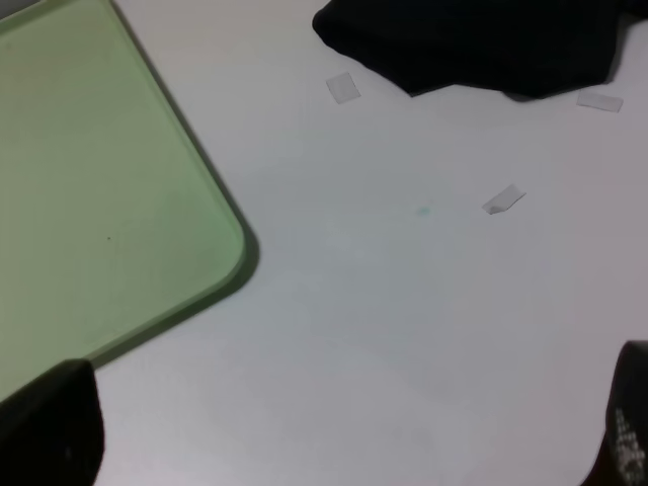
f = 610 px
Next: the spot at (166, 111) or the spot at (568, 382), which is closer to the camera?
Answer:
The spot at (568, 382) is closest.
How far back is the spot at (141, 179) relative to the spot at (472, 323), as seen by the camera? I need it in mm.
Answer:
That's about 88 millimetres.
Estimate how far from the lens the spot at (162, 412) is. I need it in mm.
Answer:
363 millimetres or so.
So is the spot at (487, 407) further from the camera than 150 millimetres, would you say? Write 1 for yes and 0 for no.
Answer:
1
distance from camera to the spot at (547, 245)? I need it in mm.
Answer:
Around 382 millimetres.
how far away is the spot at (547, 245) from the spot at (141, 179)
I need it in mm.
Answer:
Just about 284 millimetres.
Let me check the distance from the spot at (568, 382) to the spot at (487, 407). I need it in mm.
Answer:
46 millimetres or so.
